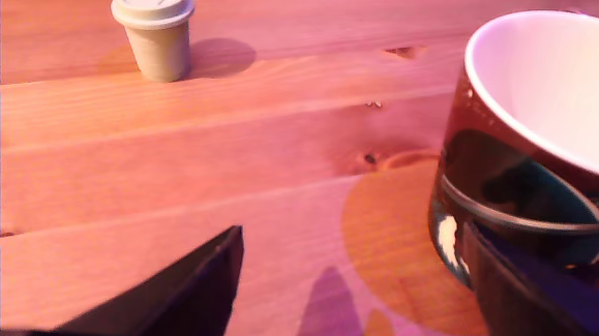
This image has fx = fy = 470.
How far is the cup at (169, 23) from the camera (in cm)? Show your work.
Physical span ~ 3.3 cm
Edges: (130, 43), (192, 12)
Span in the image = sqrt((192 - 130)**2 + (43 - 12)**2) = 69 px
Distance = focal length * physical span / span in the image = 470 * 3.3 / 69 = 22.5 cm
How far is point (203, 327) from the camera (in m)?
0.106
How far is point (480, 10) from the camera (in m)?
0.330
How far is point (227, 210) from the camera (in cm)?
18.7
